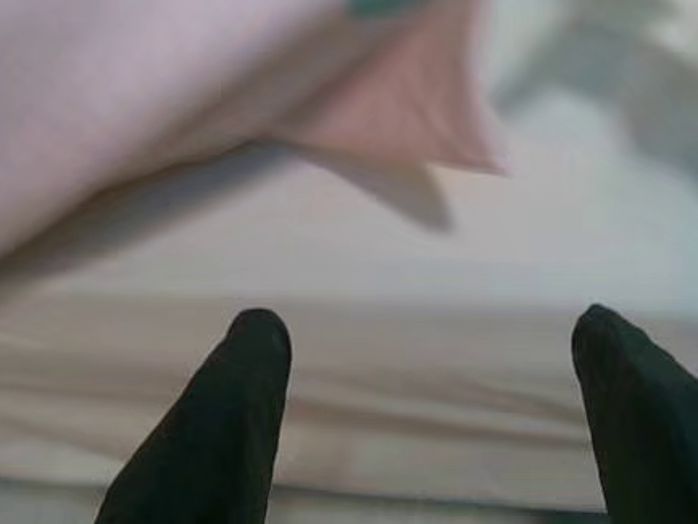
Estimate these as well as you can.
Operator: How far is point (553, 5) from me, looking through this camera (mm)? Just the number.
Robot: 261
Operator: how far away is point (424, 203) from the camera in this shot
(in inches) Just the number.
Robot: 9.0
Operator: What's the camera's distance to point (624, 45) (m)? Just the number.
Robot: 0.249
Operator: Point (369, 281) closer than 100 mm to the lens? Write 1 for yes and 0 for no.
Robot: 0
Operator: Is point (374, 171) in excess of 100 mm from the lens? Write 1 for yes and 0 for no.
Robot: 1
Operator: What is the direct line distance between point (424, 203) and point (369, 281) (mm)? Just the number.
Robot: 33
